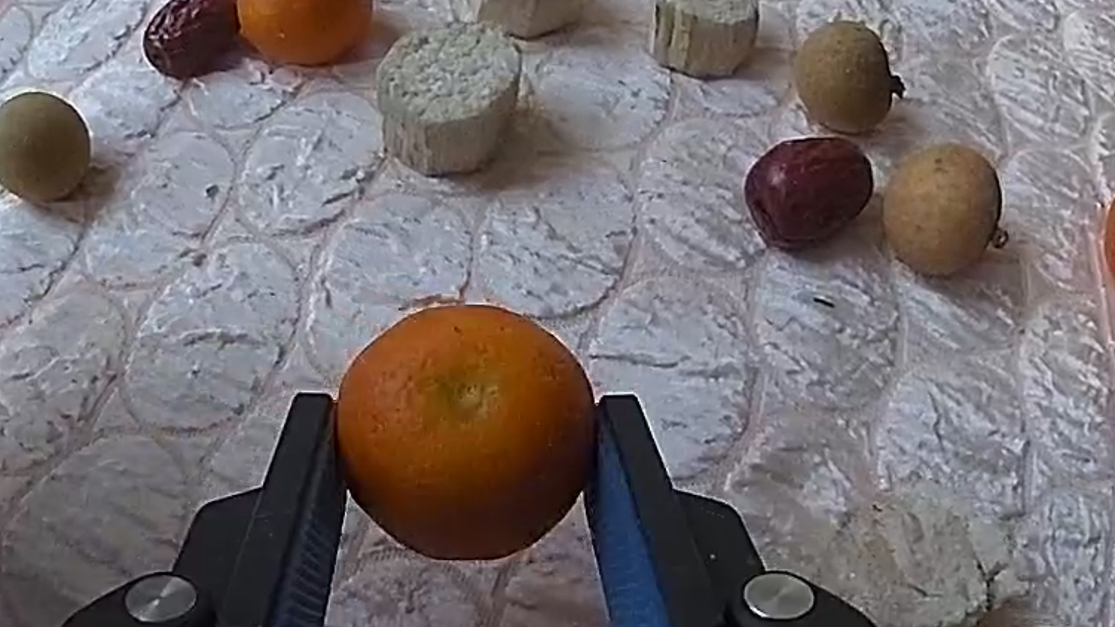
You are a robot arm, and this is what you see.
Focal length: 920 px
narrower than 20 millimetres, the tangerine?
no
